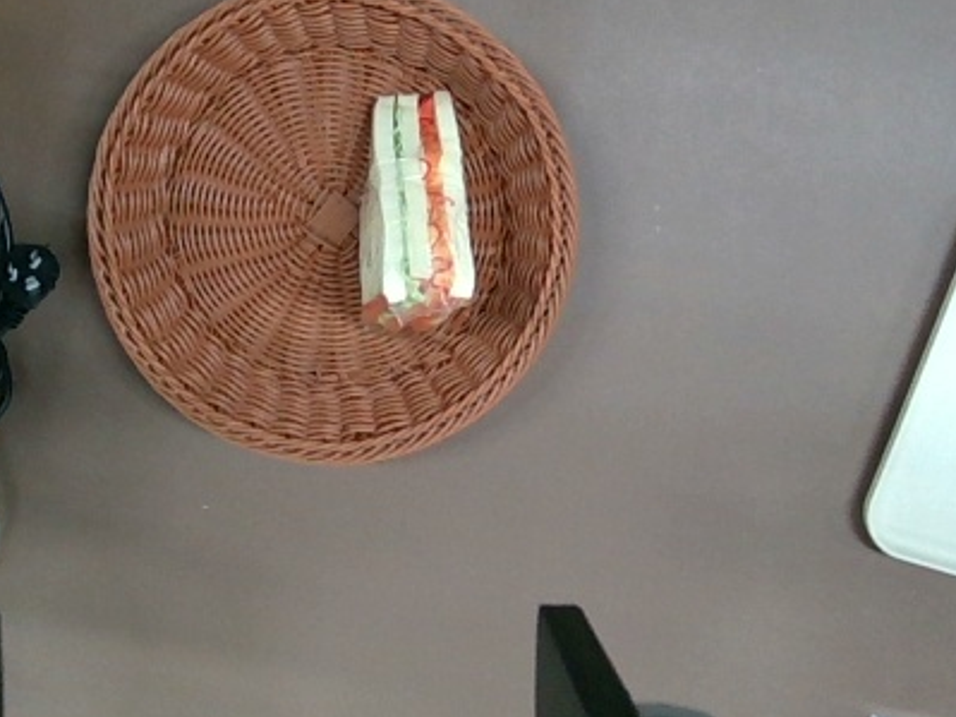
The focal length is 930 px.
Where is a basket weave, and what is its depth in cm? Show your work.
Pixel: (231, 166)
Opposite edges: (89, 219), (576, 219)
Span in the image = 576 − 89 = 487 px
Actual span ≈ 29.0 cm
Distance from the camera = focal length × actual span ÷ span in the image = 930 × 29.0 ÷ 487 = 55.4 cm
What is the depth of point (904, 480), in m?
0.63
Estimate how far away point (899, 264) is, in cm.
61.5
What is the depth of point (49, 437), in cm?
61.6
